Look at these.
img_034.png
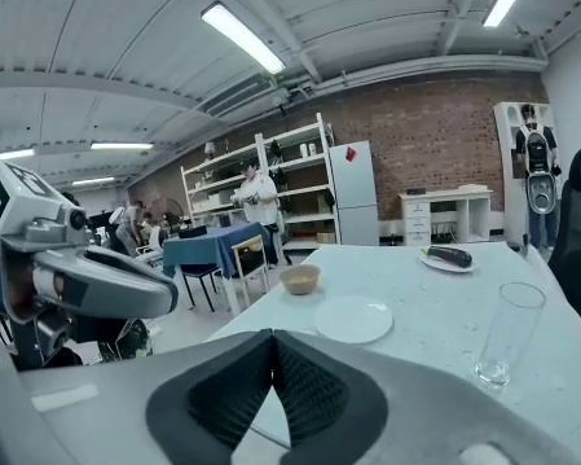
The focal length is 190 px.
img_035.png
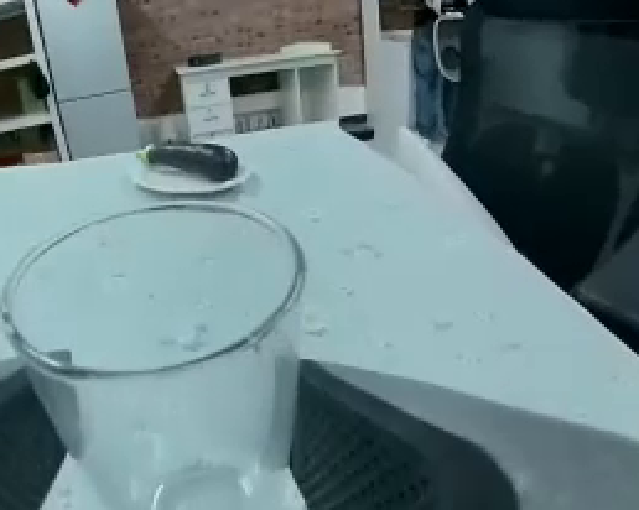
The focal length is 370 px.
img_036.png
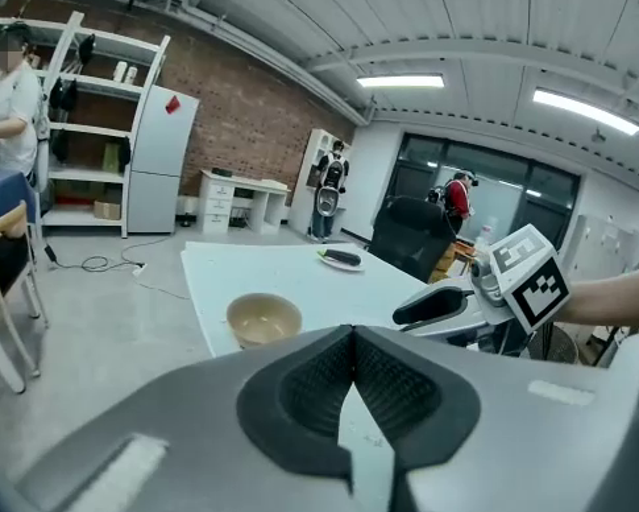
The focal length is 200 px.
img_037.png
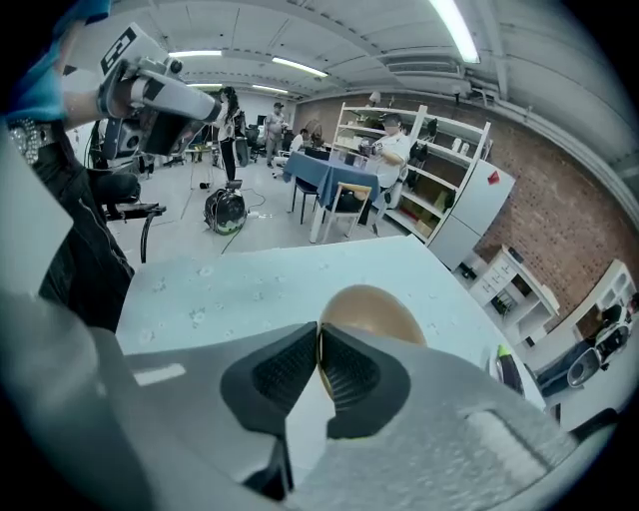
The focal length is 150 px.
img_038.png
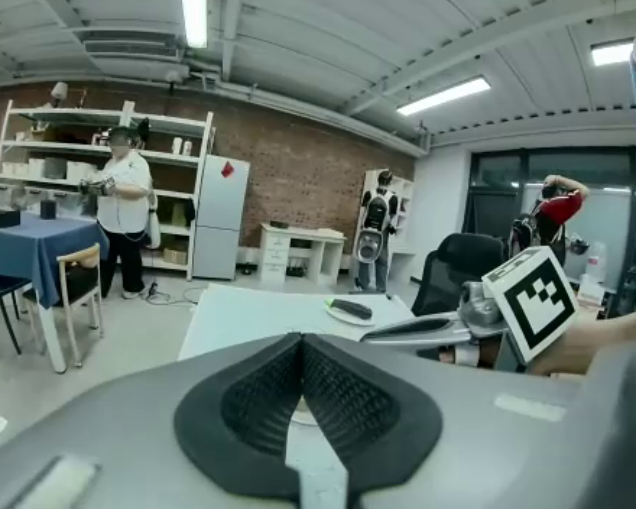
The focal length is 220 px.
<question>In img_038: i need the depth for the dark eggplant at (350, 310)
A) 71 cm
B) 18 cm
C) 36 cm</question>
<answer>A</answer>
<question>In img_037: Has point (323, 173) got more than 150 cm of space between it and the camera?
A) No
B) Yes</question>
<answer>A</answer>
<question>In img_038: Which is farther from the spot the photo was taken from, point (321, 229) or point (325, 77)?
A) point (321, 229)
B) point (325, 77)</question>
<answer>A</answer>
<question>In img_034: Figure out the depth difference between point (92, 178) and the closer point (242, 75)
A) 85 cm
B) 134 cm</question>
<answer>B</answer>
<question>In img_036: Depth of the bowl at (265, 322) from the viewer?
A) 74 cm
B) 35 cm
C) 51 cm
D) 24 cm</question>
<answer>B</answer>
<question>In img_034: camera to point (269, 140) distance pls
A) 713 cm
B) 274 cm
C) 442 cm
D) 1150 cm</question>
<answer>B</answer>
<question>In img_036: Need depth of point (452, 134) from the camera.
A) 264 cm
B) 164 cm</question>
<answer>A</answer>
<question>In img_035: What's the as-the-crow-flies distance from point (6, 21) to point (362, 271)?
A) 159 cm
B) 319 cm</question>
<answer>B</answer>
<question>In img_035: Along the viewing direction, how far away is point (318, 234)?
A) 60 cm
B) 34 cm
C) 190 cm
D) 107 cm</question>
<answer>B</answer>
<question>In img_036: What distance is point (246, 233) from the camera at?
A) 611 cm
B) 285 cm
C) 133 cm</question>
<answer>B</answer>
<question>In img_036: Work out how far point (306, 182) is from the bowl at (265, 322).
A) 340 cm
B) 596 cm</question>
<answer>A</answer>
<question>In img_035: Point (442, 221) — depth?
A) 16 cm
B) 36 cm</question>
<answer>B</answer>
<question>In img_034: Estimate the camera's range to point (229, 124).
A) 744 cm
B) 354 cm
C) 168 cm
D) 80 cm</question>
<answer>B</answer>
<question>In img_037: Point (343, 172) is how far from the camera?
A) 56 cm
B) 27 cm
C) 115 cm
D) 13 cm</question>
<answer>C</answer>
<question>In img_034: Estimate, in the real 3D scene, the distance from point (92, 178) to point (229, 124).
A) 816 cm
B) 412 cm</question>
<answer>B</answer>
